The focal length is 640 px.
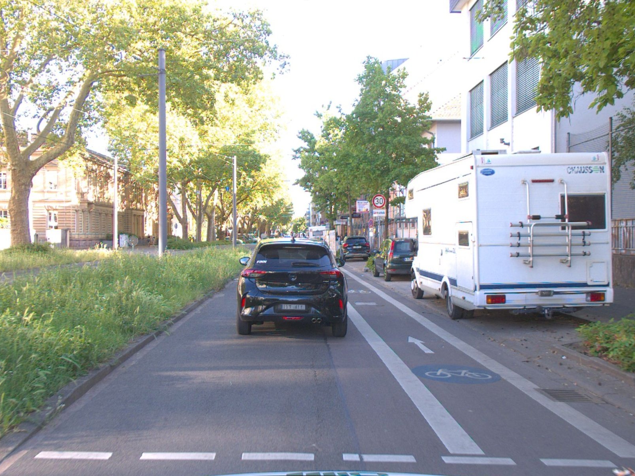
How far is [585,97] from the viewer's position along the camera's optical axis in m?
18.3

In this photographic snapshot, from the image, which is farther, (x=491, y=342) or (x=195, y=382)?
(x=491, y=342)

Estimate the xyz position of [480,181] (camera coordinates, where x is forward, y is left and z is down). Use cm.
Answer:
(1036, -262, -86)

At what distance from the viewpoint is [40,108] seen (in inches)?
1502

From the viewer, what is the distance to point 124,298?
9344mm

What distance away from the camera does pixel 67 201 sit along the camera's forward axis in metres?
69.1

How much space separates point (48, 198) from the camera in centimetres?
6914

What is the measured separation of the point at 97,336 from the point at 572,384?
5.46 metres

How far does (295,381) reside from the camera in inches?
279

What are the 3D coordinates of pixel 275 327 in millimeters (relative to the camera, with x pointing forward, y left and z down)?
(8991, 594, 1190)

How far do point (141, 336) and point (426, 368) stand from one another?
3929 mm

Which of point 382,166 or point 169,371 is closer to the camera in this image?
point 169,371

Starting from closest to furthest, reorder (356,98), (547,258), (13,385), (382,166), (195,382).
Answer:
(13,385) < (195,382) < (547,258) < (382,166) < (356,98)

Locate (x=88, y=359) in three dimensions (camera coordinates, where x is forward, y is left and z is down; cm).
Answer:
(651, 234, 119)

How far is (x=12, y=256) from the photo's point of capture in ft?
97.3

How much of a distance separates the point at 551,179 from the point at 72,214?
6623 cm

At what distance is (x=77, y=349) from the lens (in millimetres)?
6452

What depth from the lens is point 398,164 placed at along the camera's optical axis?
2884 cm

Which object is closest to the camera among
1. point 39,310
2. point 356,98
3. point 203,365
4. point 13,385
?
point 13,385

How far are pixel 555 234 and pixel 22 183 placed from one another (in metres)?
27.8

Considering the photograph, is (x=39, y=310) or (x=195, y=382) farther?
(x=39, y=310)

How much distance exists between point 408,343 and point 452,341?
0.80m

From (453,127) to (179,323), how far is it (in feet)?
97.1
